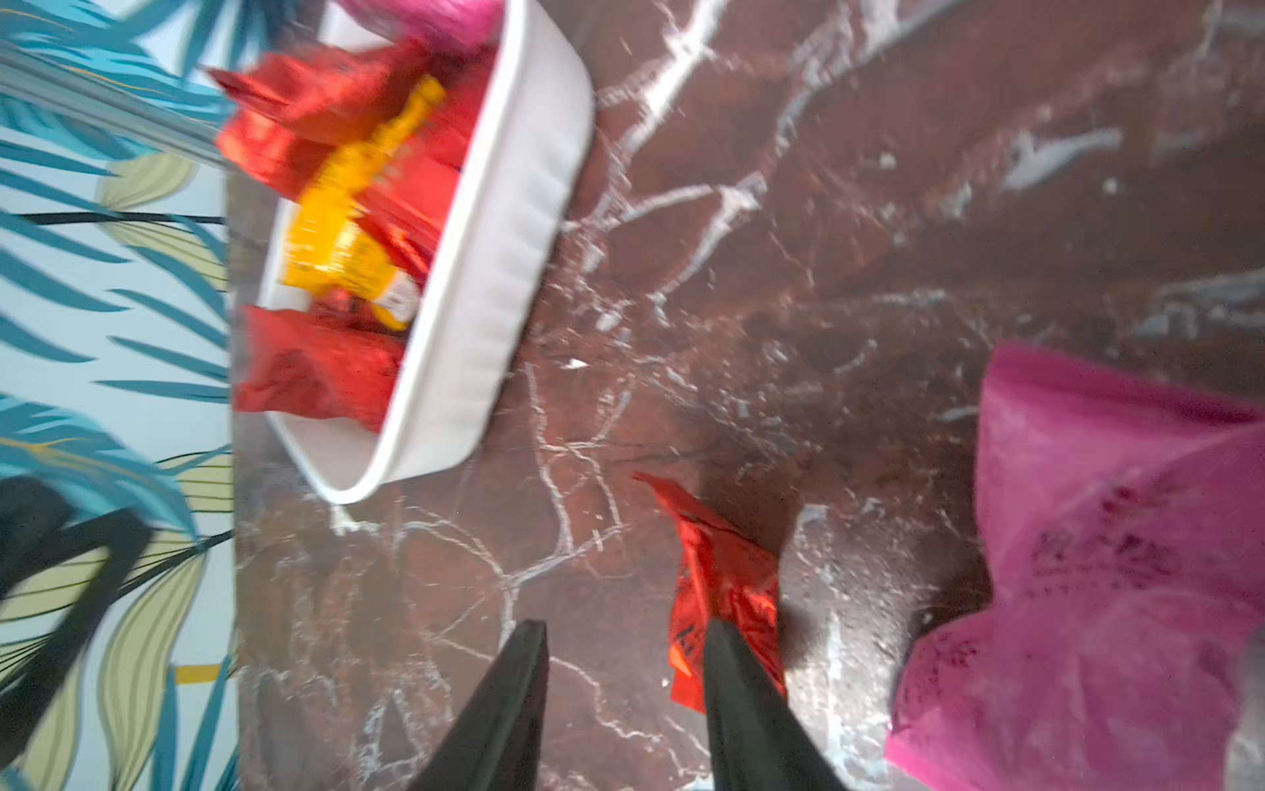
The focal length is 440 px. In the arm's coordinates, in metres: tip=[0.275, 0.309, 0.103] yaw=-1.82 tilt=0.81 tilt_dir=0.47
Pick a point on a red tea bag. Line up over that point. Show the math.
Red tea bag: at (726, 581)
Spot straight below the gripper: (717, 582)
Gap right in the image ≈ 0.001 m
Gap up in the image ≈ -0.001 m
Image right, in the arm's axes = (cos(yaw), sin(yaw)) = (cos(-1.82), sin(-1.82)) = (-0.247, -0.969)
Image up, in the arm's axes = (-sin(yaw), cos(yaw)) = (0.969, -0.247)
Move = gap right × image right + gap up × image up = 0.001 × (-0.247, -0.969) + (-0.001) × (0.969, -0.247) = (-0.001, -0.001) m
Goal = tip + move = (0.275, 0.309) + (-0.001, -0.001) = (0.274, 0.308) m
Length of the move = √((-0.001)² + (-0.001)²) = 0.001 m
Lined up to begin with (within 0.02 m)? 0.001 < 0.02, so yes
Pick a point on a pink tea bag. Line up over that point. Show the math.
Pink tea bag: at (1108, 581)
Spot straight below the gripper: (717, 582)
Gap right in the image ≈ 0.085 m
Gap up in the image ≈ 0.014 m
Image right, in the arm's axes = (cos(yaw), sin(yaw)) = (cos(-1.82), sin(-1.82)) = (-0.247, -0.969)
Image up, in the arm's axes = (-sin(yaw), cos(yaw)) = (0.969, -0.247)
Move = gap right × image right + gap up × image up = 0.085 × (-0.247, -0.969) + 0.014 × (0.969, -0.247) = (-0.007, -0.086) m
Goal = tip + move = (0.275, 0.309) + (-0.007, -0.086) = (0.268, 0.223) m
Length of the move = √((-0.007)² + (-0.086)²) = 0.086 m
Lined up to begin with (within 0.02 m)? 0.086 ≥ 0.02, so no
